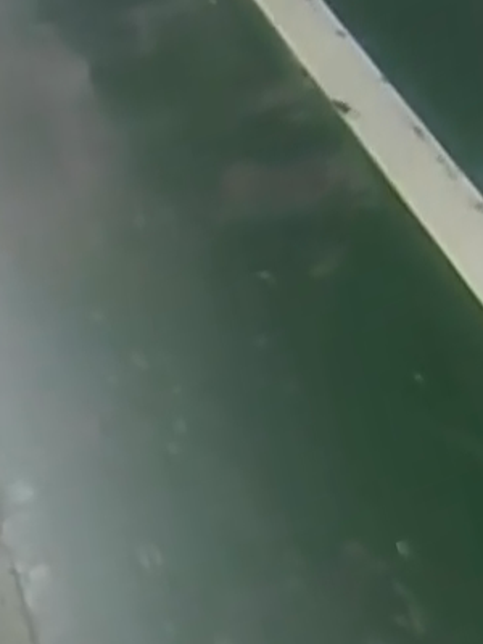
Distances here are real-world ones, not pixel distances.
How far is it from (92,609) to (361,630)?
10.2 cm

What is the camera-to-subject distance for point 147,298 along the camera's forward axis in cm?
45.6

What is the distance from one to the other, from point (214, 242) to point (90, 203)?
0.229 ft

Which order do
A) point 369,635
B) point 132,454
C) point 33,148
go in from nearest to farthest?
point 369,635
point 132,454
point 33,148

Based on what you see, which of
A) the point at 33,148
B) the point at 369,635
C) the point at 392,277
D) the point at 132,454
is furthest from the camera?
the point at 33,148

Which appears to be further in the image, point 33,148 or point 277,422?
point 33,148

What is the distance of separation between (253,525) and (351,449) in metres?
0.06

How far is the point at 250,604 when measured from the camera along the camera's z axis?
36.3cm

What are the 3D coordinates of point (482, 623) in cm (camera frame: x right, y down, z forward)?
(9.2, 11.6, 36.6)

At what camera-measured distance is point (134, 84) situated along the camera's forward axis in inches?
22.30

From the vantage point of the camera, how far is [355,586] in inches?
14.41

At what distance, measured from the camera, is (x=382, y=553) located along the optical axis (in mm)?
378

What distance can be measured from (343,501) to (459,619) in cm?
6.4

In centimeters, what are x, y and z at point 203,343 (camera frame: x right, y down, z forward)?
(-1.8, 1.0, 44.0)

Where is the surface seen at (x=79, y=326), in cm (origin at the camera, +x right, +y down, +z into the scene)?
(-7.5, 0.2, 44.3)

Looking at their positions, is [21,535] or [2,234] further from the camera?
[2,234]

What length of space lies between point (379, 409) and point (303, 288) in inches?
3.07

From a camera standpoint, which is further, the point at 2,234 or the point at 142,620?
the point at 2,234

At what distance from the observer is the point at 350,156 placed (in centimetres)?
54.0

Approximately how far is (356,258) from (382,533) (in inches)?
6.13

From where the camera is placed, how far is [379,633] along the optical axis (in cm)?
35.6

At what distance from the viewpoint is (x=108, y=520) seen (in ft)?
1.26

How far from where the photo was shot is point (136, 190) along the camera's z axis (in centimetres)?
50.9
